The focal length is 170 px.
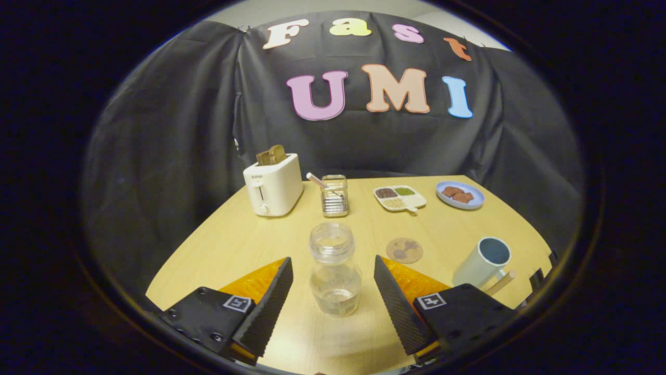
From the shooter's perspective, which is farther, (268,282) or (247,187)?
(247,187)

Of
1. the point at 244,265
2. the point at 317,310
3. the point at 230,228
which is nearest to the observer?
the point at 317,310

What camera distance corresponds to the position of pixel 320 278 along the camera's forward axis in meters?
0.151

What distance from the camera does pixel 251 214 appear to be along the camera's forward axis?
0.468m

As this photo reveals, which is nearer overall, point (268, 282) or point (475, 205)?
point (268, 282)

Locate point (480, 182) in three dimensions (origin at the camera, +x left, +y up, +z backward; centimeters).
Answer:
(-94.5, 9.3, -83.1)

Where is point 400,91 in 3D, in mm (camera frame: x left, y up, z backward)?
(-308, 574, -644)

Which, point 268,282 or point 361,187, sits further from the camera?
point 361,187

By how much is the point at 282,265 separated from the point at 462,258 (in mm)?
372

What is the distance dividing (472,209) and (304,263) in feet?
1.795

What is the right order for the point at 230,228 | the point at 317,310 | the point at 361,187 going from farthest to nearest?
the point at 361,187 → the point at 230,228 → the point at 317,310

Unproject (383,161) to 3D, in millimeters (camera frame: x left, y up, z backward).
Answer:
(-233, 190, -834)

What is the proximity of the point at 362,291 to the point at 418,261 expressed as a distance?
13.4cm

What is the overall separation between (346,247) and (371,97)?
2.607 feet

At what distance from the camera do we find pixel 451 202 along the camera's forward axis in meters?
0.463

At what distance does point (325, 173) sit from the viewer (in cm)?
87.4

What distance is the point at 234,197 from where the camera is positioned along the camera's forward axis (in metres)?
0.577

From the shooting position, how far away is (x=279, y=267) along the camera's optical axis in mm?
121

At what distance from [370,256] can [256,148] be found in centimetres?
76.7

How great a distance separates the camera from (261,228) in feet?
1.317

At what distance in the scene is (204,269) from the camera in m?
0.253

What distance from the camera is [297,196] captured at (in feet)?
1.768

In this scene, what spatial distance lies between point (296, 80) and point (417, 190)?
2.534ft
